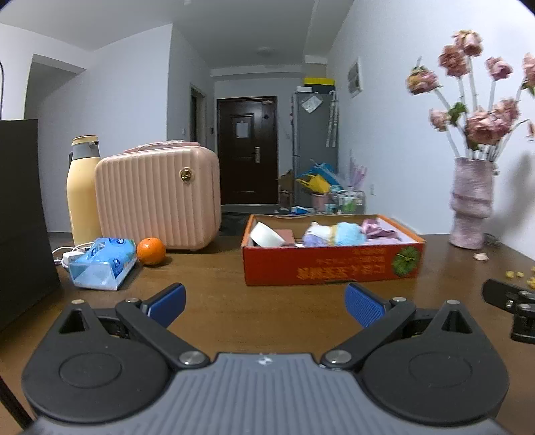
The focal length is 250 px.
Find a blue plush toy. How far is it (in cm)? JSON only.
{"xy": [348, 233], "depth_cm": 47.7}
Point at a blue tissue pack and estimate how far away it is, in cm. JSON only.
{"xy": [102, 263], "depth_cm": 35.9}
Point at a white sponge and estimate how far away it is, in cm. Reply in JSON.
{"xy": [266, 235], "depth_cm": 45.2}
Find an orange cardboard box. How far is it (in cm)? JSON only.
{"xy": [331, 266], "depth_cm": 39.6}
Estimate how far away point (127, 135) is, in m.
2.516
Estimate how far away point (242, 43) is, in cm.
300.6
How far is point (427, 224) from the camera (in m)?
1.082
